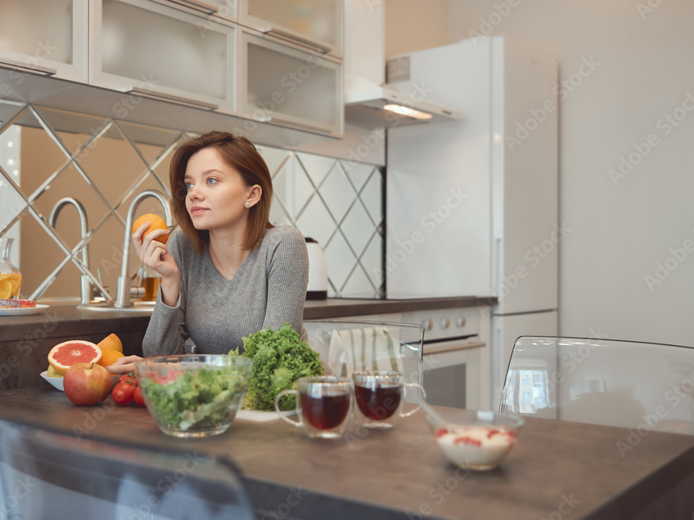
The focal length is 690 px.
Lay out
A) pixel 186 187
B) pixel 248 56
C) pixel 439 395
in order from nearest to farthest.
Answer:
pixel 186 187 → pixel 248 56 → pixel 439 395

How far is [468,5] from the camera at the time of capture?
412cm

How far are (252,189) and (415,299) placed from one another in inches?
51.9

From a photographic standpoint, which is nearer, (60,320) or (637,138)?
(60,320)

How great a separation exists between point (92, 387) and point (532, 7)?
11.4ft

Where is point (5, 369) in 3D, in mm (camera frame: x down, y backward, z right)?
(238, -1477, -744)

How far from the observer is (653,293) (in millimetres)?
3463

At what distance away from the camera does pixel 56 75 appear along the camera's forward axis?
189 centimetres

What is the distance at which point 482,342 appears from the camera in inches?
128

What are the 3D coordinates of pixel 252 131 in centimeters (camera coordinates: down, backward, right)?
(-52, -278, -38)

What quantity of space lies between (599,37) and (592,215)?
937 mm

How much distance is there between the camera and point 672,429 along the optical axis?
51.4 inches

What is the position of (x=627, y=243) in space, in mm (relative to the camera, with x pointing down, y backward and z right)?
(-86, -3556, 1430)

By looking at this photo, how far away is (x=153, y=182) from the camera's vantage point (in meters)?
2.64

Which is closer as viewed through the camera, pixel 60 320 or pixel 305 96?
pixel 60 320

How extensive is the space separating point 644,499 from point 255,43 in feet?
6.94

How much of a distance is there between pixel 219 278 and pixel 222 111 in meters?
0.88

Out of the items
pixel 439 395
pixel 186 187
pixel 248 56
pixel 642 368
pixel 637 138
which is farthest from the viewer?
pixel 637 138

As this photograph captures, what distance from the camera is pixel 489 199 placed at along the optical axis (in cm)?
334

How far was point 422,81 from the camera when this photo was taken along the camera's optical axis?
359 cm

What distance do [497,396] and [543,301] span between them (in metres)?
0.61

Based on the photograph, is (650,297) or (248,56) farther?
(650,297)

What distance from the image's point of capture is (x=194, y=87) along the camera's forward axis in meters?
2.31
